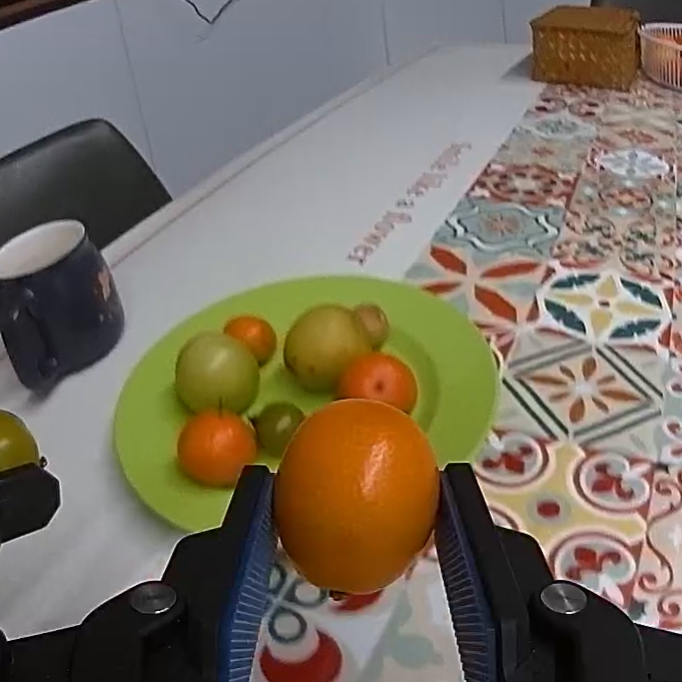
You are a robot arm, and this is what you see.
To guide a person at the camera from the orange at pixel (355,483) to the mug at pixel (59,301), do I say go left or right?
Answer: Left.
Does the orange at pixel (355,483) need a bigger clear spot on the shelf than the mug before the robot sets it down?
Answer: No.
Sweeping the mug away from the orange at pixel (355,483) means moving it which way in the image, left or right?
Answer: Left.
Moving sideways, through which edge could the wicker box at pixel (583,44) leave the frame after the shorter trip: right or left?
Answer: Right.
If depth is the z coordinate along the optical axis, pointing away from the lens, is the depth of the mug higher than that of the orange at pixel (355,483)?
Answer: Yes.
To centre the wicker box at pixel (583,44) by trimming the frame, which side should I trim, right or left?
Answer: Left.
